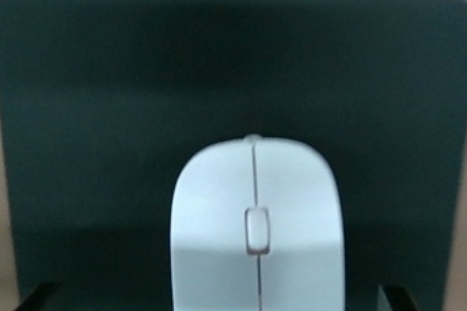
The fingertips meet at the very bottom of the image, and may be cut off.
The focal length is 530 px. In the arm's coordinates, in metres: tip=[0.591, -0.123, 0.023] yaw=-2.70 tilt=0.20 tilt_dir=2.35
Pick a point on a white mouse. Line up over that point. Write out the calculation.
White mouse: pixel (255, 272)
Spot straight below the gripper: (223, 253)
Gap right in the image ~ 0.011 m
Gap up in the image ~ -0.009 m
Image right, in the arm's axes = (cos(yaw), sin(yaw)) = (cos(-2.70), sin(-2.70)) = (-0.904, -0.427)
Image up, in the arm's axes = (-sin(yaw), cos(yaw)) = (0.427, -0.904)
Move = gap right * image right + gap up * image up = 0.011 * (-0.904, -0.427) + (-0.009) * (0.427, -0.904) = (-0.014, 0.003) m
Goal = tip + move = (0.591, -0.123) + (-0.014, 0.003) = (0.577, -0.120) m
Distance to move = sqrt((-0.014)**2 + 0.003**2) = 0.014 m
Already lined up (within 0.02 m)? 0.014 < 0.02, so yes
